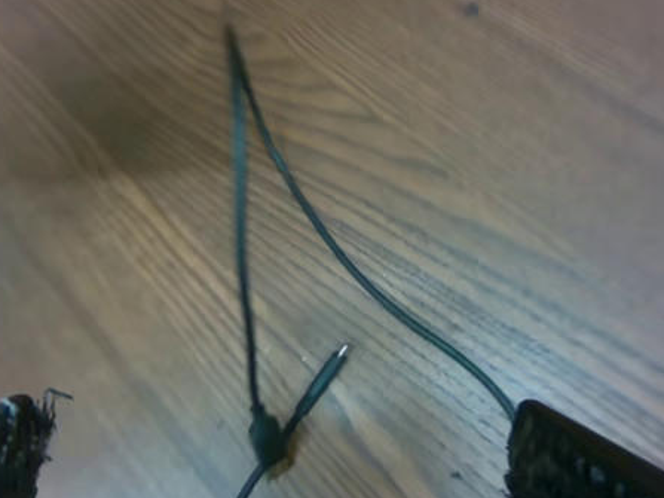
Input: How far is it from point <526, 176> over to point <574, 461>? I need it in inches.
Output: 8.1
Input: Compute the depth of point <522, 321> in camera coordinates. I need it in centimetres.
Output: 24.3
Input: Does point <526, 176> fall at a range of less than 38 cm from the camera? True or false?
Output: true
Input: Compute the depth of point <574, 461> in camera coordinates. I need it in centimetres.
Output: 7.9
